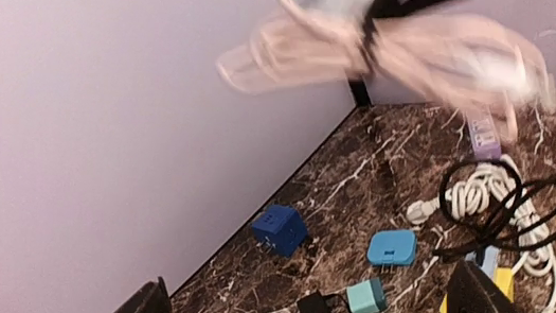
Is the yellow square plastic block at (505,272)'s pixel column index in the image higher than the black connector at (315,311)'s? Yes
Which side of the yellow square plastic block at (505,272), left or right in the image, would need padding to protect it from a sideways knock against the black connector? Left
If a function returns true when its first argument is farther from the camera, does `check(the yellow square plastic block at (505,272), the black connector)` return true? No
